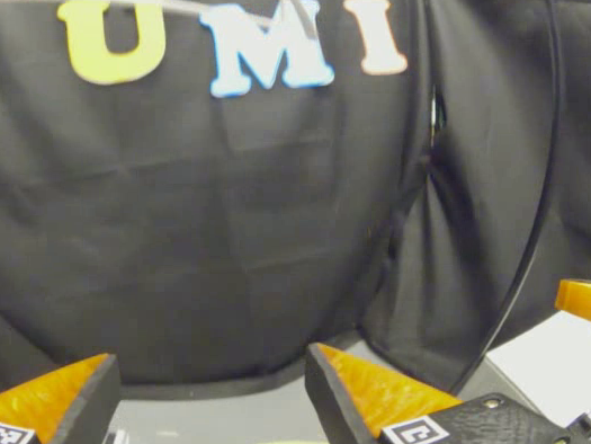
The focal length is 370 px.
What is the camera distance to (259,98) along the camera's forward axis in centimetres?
94.2

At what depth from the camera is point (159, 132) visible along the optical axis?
2.894ft

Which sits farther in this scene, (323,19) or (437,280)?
(437,280)

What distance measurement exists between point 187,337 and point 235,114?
2.601 feet

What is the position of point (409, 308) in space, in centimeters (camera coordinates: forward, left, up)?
(130.9, -45.1, -37.8)

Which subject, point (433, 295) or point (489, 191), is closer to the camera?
point (489, 191)

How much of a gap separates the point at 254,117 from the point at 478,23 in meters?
0.779

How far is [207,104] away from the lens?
35.58 inches

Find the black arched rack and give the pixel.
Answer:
[556,85]

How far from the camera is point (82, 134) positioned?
80.4 centimetres

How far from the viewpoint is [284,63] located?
0.931m

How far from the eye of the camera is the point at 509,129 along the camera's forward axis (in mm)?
848

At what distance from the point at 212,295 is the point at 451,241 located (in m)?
0.820

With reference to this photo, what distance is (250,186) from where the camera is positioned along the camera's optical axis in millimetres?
1005

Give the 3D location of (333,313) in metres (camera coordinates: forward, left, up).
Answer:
(1.300, -0.155, -0.386)

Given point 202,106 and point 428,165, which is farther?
point 428,165

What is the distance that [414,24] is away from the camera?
95.4 cm

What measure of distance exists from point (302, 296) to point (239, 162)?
1.756 ft
